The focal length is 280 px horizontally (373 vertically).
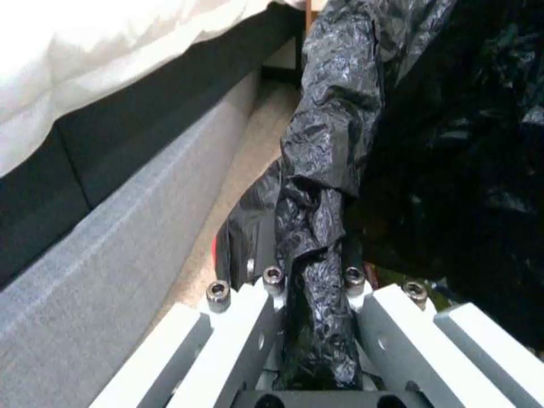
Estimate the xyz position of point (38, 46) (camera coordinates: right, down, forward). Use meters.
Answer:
(-0.198, -0.101, 0.232)

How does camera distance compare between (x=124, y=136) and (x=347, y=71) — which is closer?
(x=347, y=71)

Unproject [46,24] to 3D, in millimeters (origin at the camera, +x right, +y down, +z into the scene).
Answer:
(-193, -116, 234)

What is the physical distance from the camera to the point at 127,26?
307 mm

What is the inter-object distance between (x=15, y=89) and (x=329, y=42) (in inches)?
10.25

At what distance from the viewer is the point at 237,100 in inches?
31.02

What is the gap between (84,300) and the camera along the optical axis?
13.96 inches

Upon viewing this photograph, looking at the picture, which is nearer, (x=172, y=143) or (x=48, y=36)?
(x=48, y=36)

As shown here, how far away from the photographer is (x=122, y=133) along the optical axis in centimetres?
39.7

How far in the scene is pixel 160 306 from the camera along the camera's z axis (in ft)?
1.64

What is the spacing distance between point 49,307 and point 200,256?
287 mm

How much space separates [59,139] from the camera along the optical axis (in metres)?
0.32

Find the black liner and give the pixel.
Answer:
[328, 170]

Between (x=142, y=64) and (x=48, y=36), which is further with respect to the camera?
(x=142, y=64)

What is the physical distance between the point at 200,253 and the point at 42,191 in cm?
30.9

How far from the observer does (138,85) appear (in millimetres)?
401

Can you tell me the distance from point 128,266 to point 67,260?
0.09 meters

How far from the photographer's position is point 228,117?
0.73 metres
